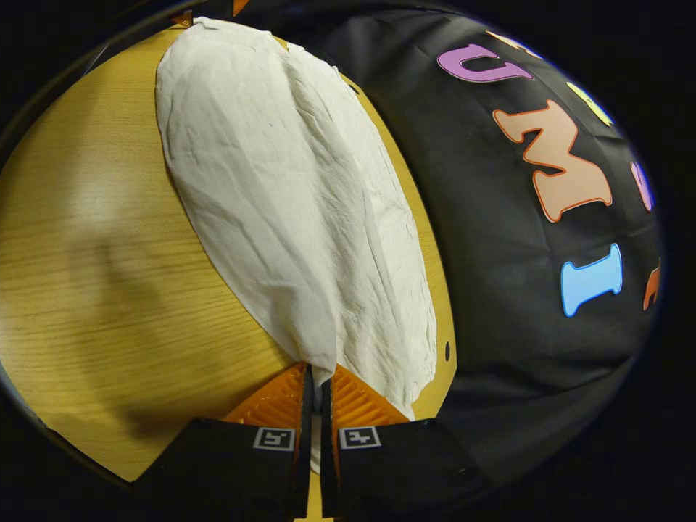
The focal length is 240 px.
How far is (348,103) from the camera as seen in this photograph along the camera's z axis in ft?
1.089

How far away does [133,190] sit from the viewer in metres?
0.068

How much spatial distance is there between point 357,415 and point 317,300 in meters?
0.075

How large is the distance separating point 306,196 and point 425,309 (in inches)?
11.36

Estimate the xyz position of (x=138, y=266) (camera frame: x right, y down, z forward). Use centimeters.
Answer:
(-8.8, 0.2, 6.8)

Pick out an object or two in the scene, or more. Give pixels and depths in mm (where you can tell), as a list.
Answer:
- cream wrinkled cloth trousers (291, 196): 147 mm
- light wooden table (96, 290)

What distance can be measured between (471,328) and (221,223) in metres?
0.733

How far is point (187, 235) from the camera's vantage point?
0.301ft

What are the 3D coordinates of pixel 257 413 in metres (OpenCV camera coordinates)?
(-0.035, 0.073, 0.072)

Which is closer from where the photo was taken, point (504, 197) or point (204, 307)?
point (204, 307)

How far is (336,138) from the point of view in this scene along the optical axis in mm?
188

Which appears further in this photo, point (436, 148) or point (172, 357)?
point (436, 148)

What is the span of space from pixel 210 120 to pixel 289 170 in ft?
0.232

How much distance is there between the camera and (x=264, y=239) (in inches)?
4.57

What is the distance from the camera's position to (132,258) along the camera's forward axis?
0.217 ft

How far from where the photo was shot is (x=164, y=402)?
2.32 inches

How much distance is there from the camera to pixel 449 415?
555 millimetres

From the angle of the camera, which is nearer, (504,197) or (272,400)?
(272,400)
